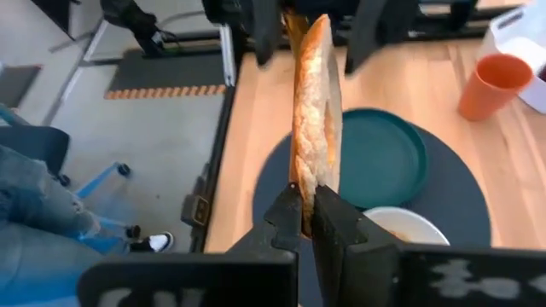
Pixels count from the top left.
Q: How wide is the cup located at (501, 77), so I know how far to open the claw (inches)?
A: 3.0 inches
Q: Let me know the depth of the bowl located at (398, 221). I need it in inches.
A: 16.1 inches
